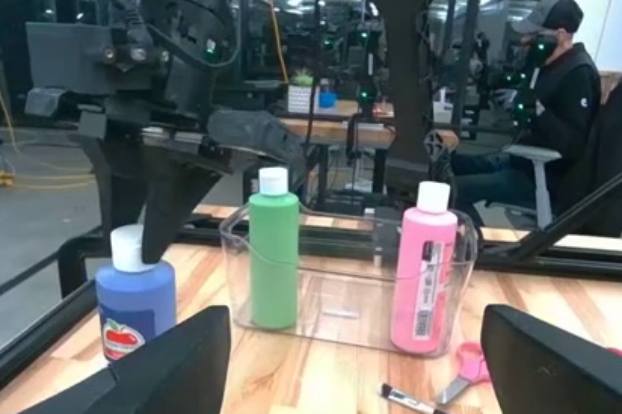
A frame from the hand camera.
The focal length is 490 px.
[request] Is the fingertip distance to the blue bottle at column 133, row 283 shorter than 40 centimetres?
[reply] Yep.
[request] Say whether the green bottle at column 275, row 204 is left of the gripper.
[reply] Yep.
[request] State the lateral offset of the pink bottle at column 429, row 224 with respect to the gripper tips. No need to be exact.
[reply] 9 centimetres to the right.
[request] how much further does the gripper need to advance to be level with the green bottle at column 275, row 204
No need to be exact.
[reply] 35 centimetres.
[request] if the hand moves 70 centimetres straight ahead, does it still fall short of the pink bottle at column 429, row 224
[reply] Nope.
